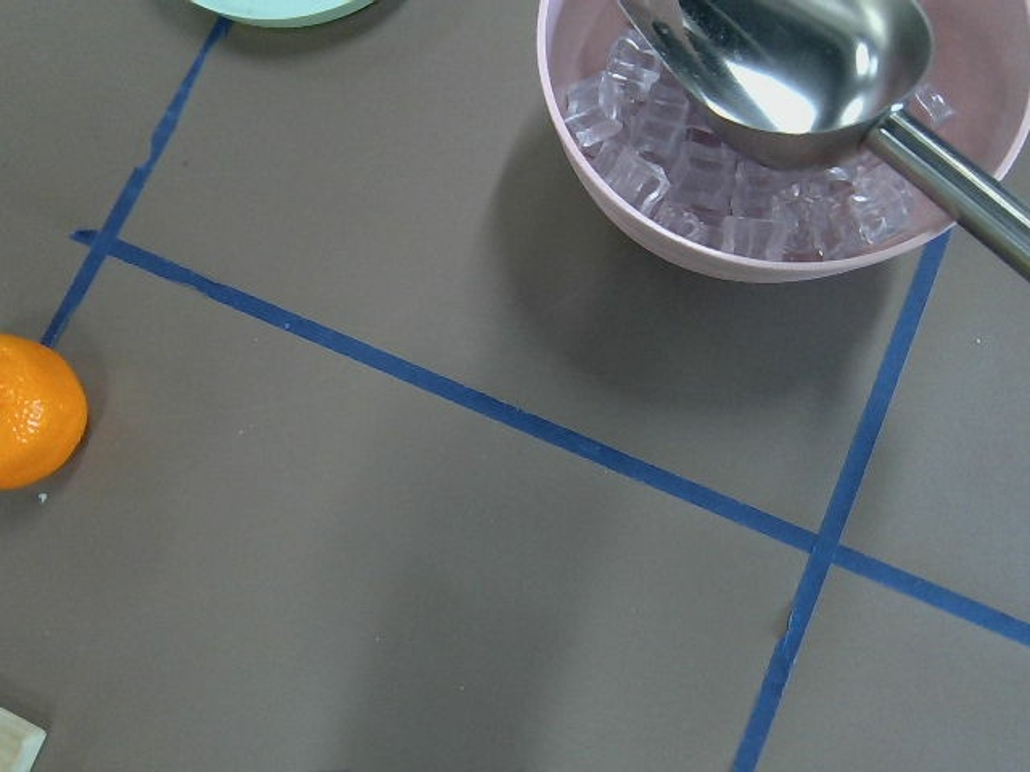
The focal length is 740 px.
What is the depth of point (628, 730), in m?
0.34
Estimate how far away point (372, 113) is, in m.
0.40
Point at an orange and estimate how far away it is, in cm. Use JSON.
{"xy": [44, 410], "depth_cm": 34.4}
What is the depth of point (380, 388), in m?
0.38
